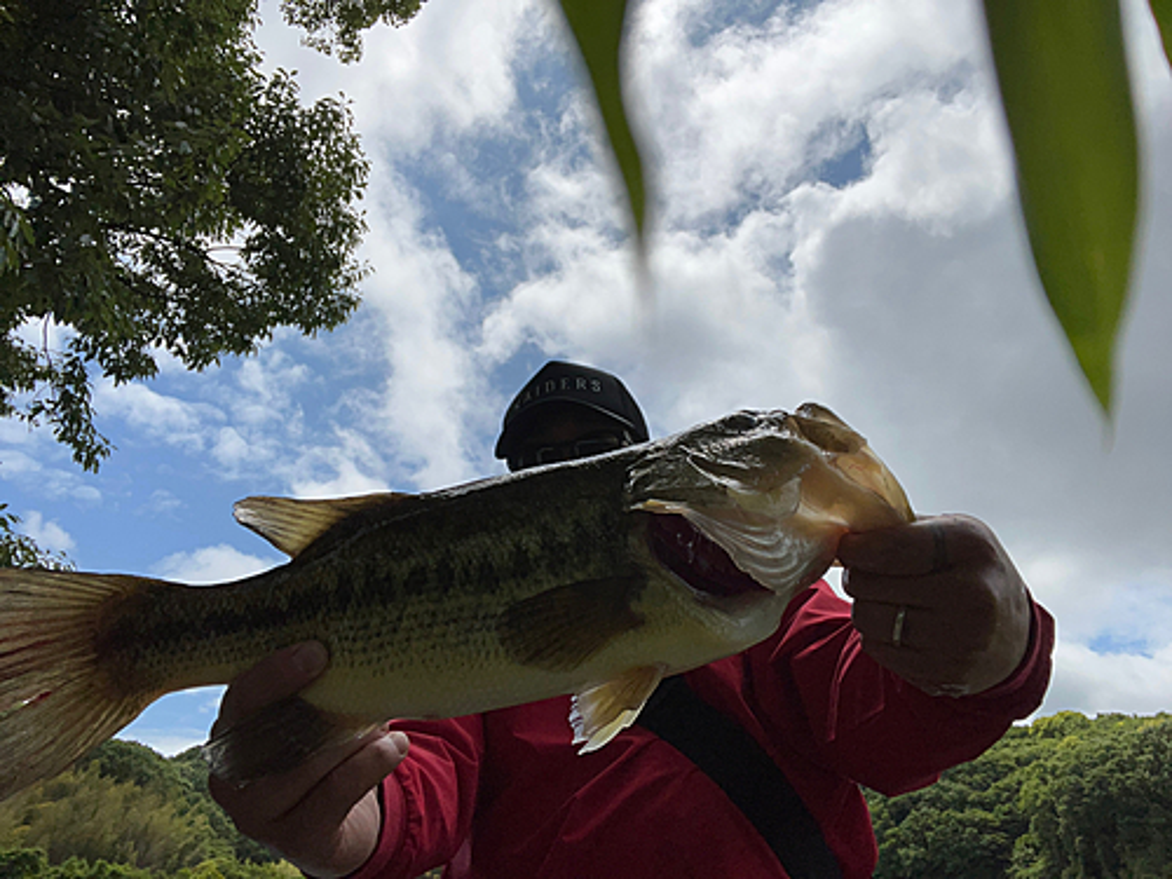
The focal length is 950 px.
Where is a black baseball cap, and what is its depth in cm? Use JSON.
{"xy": [570, 392], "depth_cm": 118.1}
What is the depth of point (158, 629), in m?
0.622
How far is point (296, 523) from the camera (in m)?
0.648
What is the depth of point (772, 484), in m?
0.584
